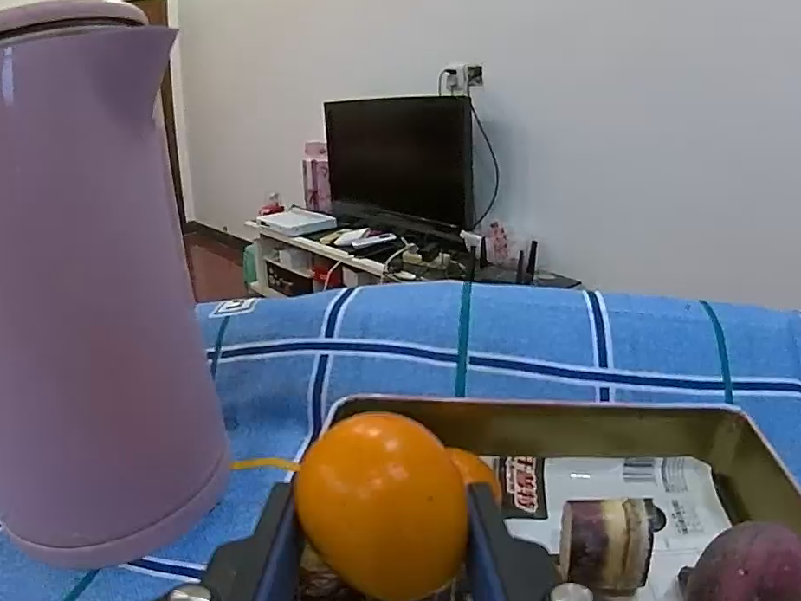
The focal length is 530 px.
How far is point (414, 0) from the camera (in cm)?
164.6
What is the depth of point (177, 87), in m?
3.64
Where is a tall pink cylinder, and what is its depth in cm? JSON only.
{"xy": [28, 164], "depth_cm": 14.0}
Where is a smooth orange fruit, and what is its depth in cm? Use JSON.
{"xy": [378, 485], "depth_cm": 9.9}
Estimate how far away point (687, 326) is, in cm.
28.0
